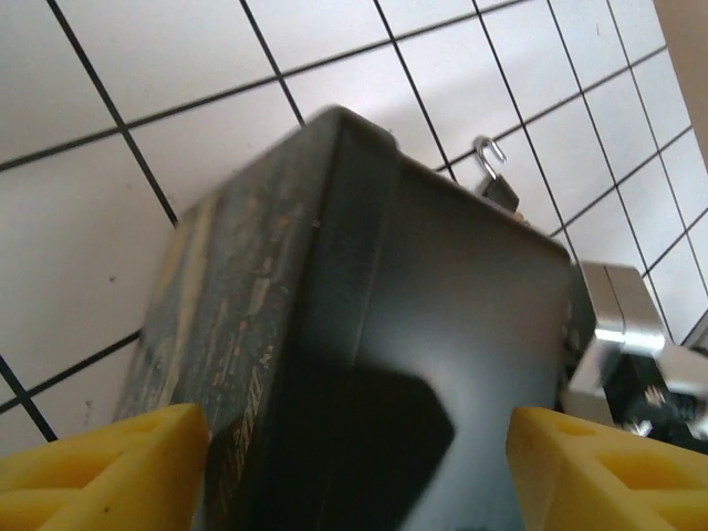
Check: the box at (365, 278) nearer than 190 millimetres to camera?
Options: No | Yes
Yes
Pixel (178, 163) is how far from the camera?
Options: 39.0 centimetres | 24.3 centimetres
24.3 centimetres
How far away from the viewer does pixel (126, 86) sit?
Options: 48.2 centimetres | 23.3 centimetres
23.3 centimetres
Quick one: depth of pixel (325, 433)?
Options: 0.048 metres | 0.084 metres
0.084 metres
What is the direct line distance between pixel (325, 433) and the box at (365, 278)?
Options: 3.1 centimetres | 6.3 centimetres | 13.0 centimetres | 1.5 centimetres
3.1 centimetres
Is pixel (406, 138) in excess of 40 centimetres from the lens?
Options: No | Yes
No
